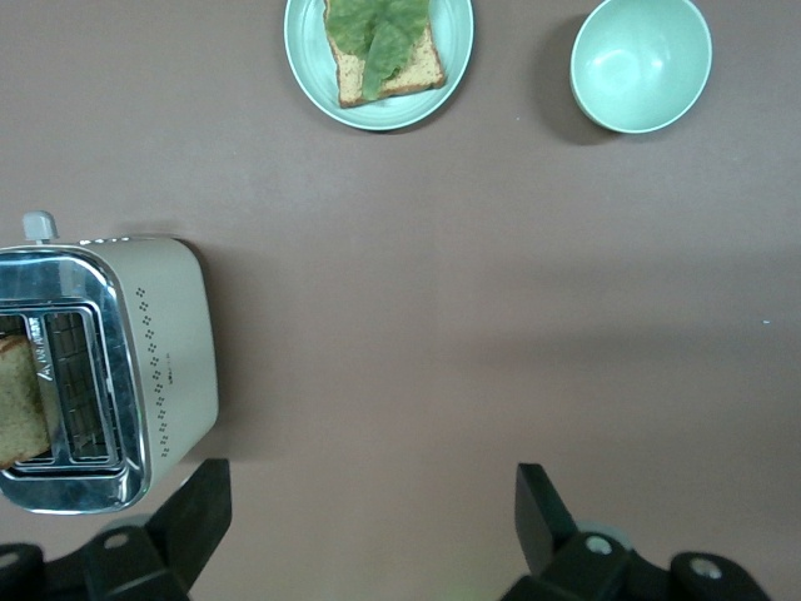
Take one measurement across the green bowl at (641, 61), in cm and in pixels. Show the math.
Physical size ~ 13.1 cm
Edge pixels: (571, 66), (710, 66)
Apparent size = 710 - 571 = 139 px
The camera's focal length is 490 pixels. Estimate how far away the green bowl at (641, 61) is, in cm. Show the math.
Distance from the camera = focal length * physical size / apparent size = 490 * 13.1 / 139 = 46.2 cm
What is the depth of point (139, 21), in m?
0.533
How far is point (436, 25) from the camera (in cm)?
51.5
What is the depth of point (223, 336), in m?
0.597
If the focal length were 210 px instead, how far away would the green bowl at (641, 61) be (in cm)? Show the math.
Distance from the camera = focal length * physical size / apparent size = 210 * 13.1 / 139 = 19.8 cm
